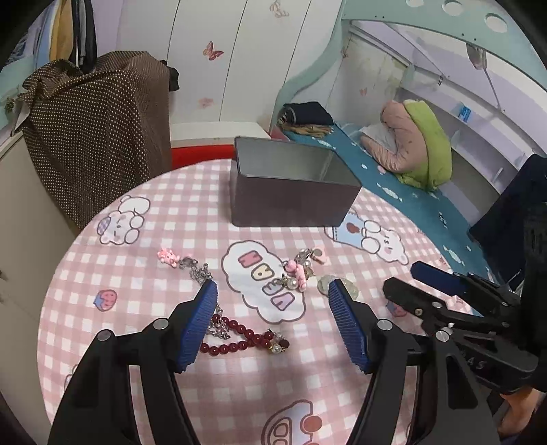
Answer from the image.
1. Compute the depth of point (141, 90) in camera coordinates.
48.1 cm
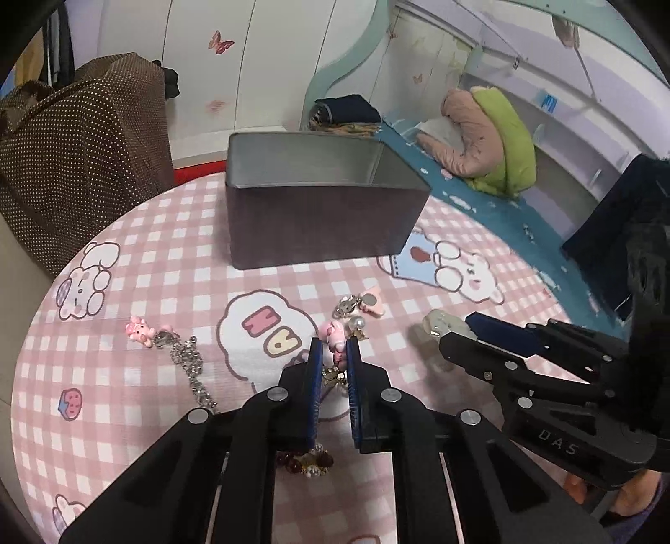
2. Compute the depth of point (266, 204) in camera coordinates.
14.3 cm
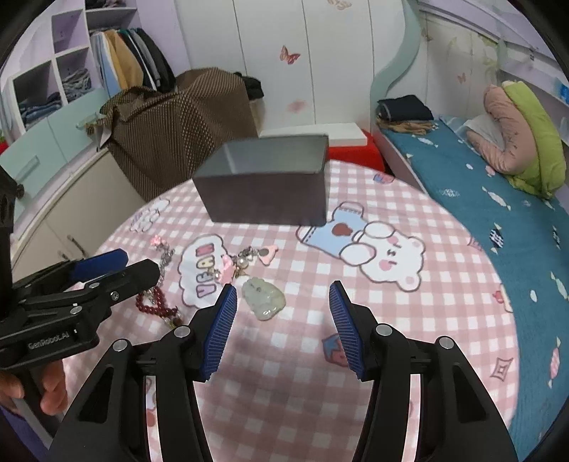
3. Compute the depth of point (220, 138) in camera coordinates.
75.2 cm
